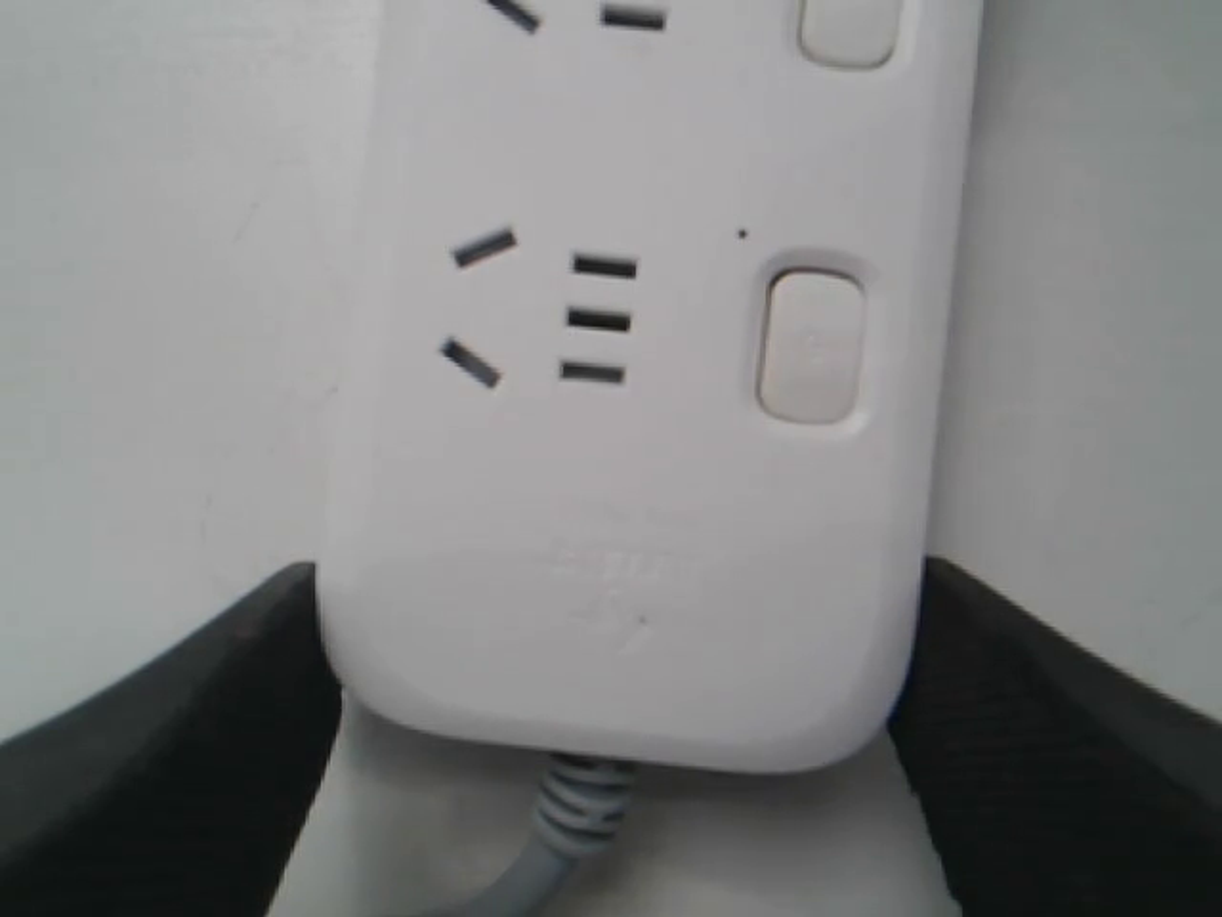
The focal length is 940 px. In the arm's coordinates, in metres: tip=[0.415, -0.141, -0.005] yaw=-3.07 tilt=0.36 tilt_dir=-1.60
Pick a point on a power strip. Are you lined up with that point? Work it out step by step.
Power strip: at (629, 533)
Spot straight below the gripper: (620, 666)
Gap right in the image ~ 0.000 m
Gap up in the image ~ 0.019 m
Image right, in the arm's axes = (cos(yaw), sin(yaw)) = (cos(-3.07), sin(-3.07)) = (-0.997, -0.072)
Image up, in the arm's axes = (-sin(yaw), cos(yaw)) = (0.072, -0.997)
Move = gap right * image right + gap up * image up = 0.000 * (-0.997, -0.072) + 0.019 * (0.072, -0.997) = (0.001, -0.019) m
New position = tip + move = (0.415, -0.141) + (0.001, -0.019) = (0.416, -0.160) m
Length of the move = sqrt(0.001**2 + (-0.019)**2) = 0.019 m
Lined up (within 0.02 m)? 0.019 < 0.02, so yes
